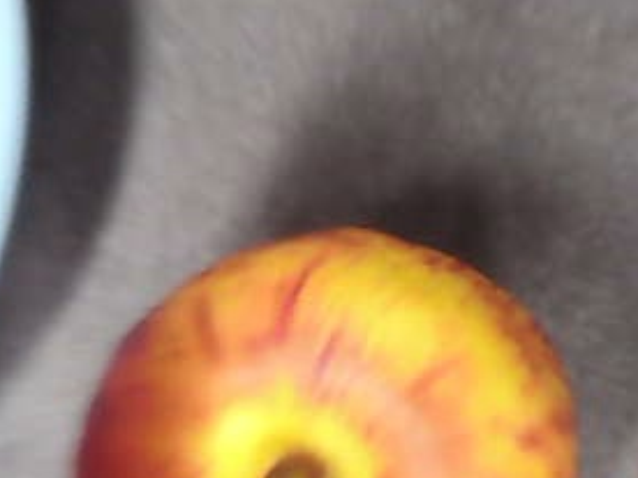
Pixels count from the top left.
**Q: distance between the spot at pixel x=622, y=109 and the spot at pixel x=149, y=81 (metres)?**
0.087m.

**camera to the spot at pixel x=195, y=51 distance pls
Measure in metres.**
0.195m.

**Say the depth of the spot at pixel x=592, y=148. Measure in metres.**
0.188m.

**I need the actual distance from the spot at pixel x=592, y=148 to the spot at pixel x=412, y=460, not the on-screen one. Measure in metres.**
0.085m.

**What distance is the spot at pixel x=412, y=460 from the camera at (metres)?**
0.125m.

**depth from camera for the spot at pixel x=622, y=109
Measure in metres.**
0.188m.

